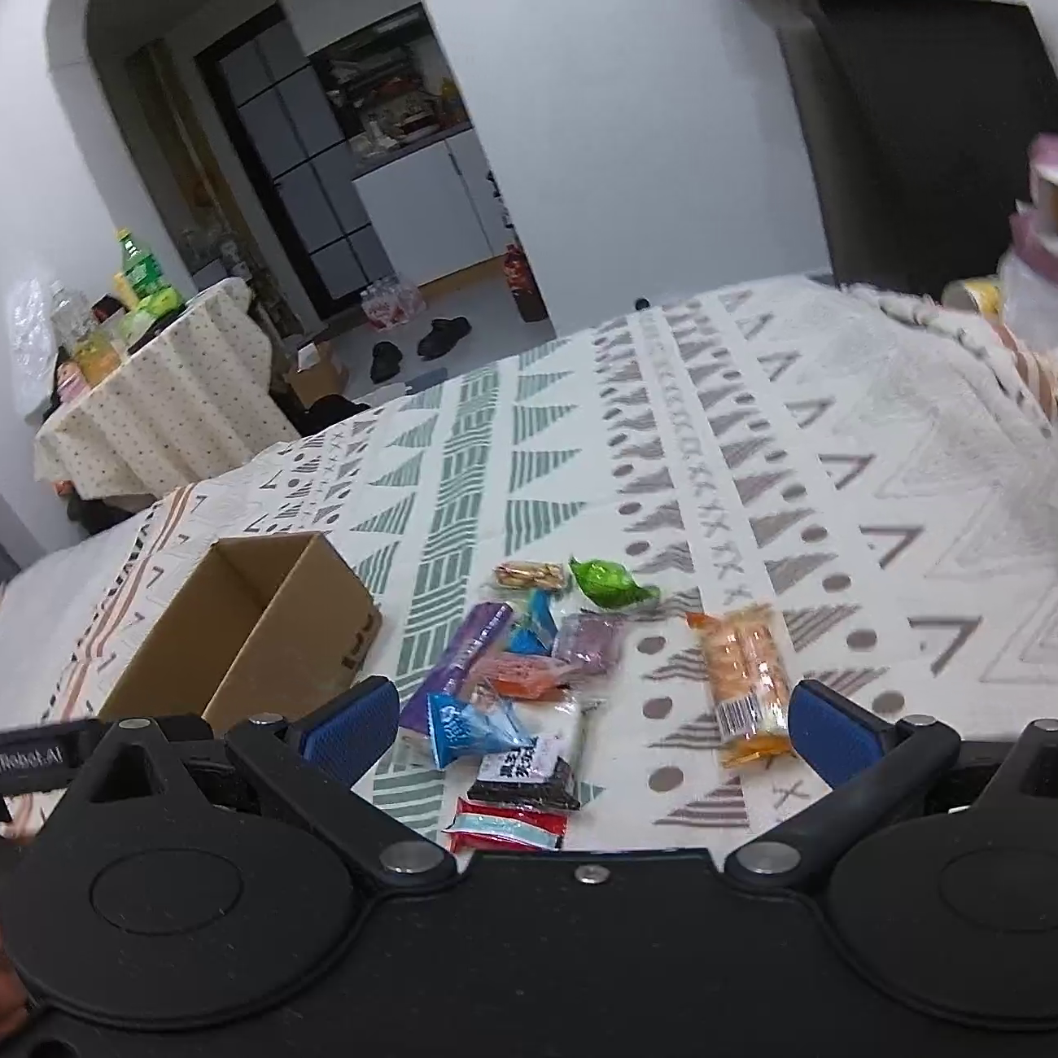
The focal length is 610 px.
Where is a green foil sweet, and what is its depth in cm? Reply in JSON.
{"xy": [604, 582], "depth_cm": 37.9}
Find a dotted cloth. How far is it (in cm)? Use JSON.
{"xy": [188, 409], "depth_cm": 93.7}
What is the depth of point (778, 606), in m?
0.355
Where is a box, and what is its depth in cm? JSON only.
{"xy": [273, 626], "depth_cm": 35.7}
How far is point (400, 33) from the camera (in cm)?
206.2
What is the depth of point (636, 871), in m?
0.056
